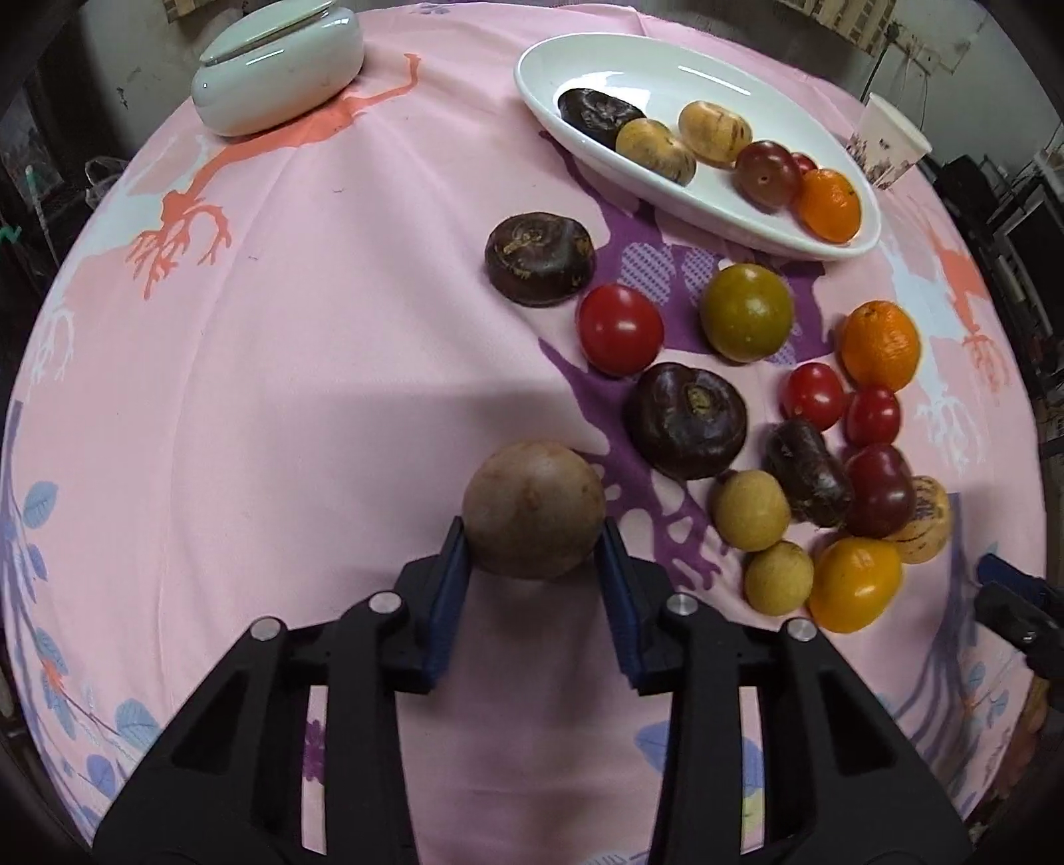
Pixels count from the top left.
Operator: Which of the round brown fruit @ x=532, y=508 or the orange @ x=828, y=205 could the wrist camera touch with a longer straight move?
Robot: The orange
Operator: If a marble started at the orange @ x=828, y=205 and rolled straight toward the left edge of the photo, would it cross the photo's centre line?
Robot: Yes
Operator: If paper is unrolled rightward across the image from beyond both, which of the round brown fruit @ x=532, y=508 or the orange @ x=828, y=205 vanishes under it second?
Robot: The orange
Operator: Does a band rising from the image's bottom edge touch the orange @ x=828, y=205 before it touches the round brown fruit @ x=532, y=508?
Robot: No
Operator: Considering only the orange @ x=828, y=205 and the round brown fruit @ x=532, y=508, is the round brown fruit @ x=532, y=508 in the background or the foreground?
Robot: The foreground
